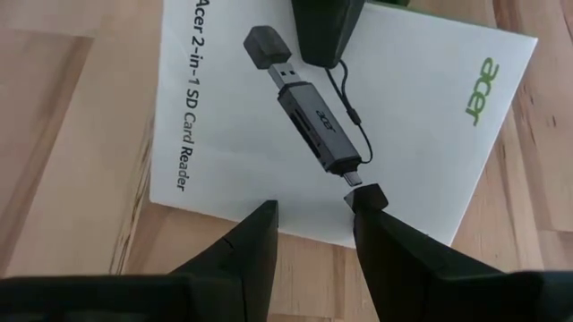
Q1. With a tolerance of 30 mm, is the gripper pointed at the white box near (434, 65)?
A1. No

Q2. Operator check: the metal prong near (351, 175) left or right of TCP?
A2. The metal prong near (351, 175)? right.

